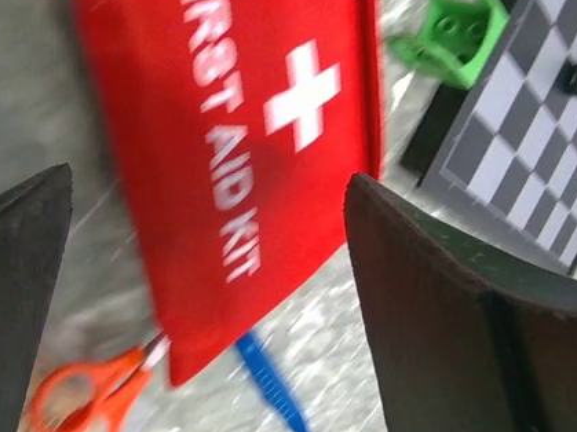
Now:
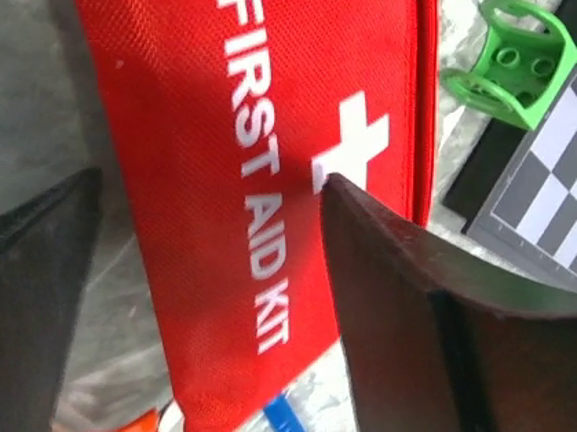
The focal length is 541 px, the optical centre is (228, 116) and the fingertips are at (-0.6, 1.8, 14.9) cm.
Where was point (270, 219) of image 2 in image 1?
[232, 152]
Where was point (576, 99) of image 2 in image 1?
[513, 65]
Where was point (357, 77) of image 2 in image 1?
[306, 28]
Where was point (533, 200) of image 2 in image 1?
[481, 160]
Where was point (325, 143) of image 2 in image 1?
[279, 86]
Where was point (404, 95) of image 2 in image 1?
[349, 48]
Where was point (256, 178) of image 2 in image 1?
[217, 113]
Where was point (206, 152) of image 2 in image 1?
[171, 91]
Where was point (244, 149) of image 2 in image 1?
[203, 87]
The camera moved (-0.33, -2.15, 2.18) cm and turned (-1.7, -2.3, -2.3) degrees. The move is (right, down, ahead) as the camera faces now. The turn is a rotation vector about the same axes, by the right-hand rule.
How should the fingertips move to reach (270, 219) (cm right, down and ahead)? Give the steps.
In image 1: (232, 152)
Lens distortion: small
Without the rotation = (232, 152) rotated by (1.7, 2.3, 2.3) degrees = (253, 137)
Disparity in y = 137 − 219 = -82 px
Pixels from centre = 137 − 116 = 21 px
Depth = (focal length × move down − pixels from centre × move ahead) ÷ disparity = (541 × (-2.15) − 21 × 2.18) ÷ (-82) = (-1163.15 − 45.78) ÷ (-82) = -1208.93 ÷ (-82) = 14.7 cm
Right of the camera = (x − centre x) × depth ÷ focal length = (270 − 228) × 14.7 ÷ 541 = 1.1 cm
Down from the camera = (y − centre y) × depth ÷ focal length = (219 − 116) × 14.7 ÷ 541 = 2.8 cm
Offset = (right, down, depth) − fingertips = (1.1, 2.8, 14.7) − (-0.6, 1.8, 14.9) = (1.7, 1.0, -0.2) cm
Between the fingers? yes
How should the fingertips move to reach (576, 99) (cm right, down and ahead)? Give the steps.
In image 1: (513, 65)
Lens distortion: small
Without the rotation = (513, 65) rotated by (1.7, 2.3, 2.3) degrees = (544, 60)
Disparity in y = 60 − 99 = -39 px
Pixels from centre = 60 − 116 = -56 px
Depth = (focal length × move down − pixels from centre × move ahead) ÷ disparity = (541 × (-2.15) − (-56) × 2.18) ÷ (-39) = (-1163.15 − (-122.08)) ÷ (-39) = -1041.07 ÷ (-39) = 26.7 cm
Right of the camera ≈ 17.4 cm
Down from the camera ≈ -0.8 cm
Offset = (right, down, depth) − fingertips = (17.4, -0.8, 26.7) − (-0.6, 1.8, 14.9) = (18.0, -2.6, 11.8) cm
Between the fingers? no
